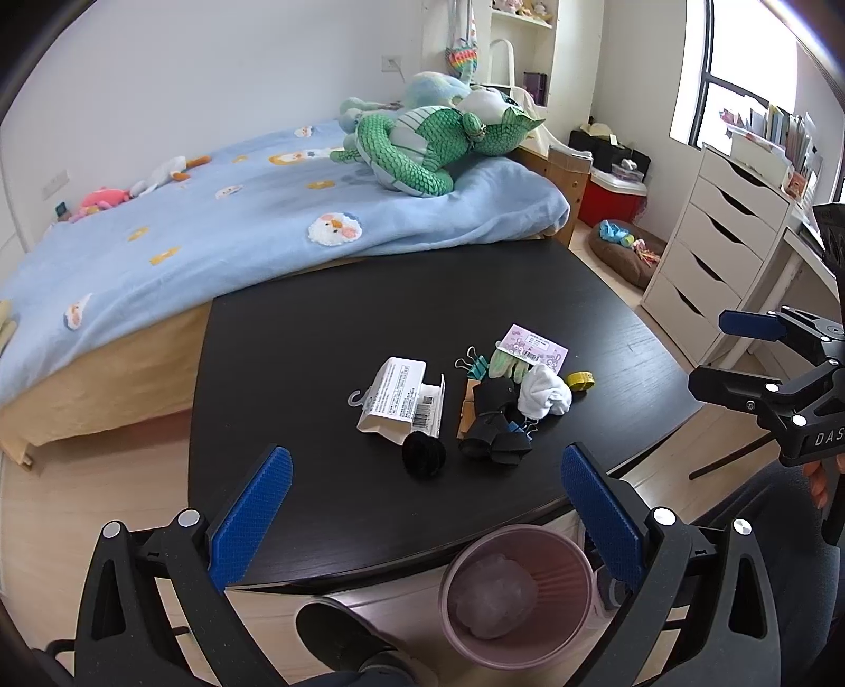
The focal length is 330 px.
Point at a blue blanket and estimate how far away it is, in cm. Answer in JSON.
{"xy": [271, 208], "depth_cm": 55.3}
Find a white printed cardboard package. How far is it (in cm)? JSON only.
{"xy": [400, 406], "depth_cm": 25.5}
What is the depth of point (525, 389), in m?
0.27
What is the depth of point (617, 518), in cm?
6.7
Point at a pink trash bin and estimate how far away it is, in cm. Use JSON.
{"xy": [553, 559], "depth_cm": 39.9}
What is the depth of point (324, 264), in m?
0.45
